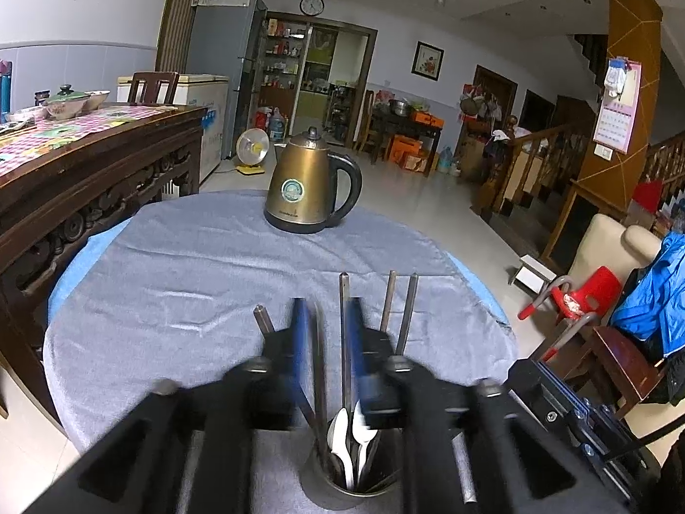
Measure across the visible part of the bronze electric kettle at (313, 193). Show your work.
Actual size ≈ 21.1 cm
Endpoints: (307, 233), (322, 139)
Size in the image = √((322 - 307)² + (233 - 139)²) = 95 px
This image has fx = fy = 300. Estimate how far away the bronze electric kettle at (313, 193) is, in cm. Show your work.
Depth = focal length · actual size / size in the image = 300 · 21.1 / 95 = 66.6 cm
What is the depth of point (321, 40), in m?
4.12
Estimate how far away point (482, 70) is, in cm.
402.0
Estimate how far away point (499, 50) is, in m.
3.79
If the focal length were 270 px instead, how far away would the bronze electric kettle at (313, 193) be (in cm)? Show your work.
Depth = focal length · actual size / size in the image = 270 · 21.1 / 95 = 60.0 cm
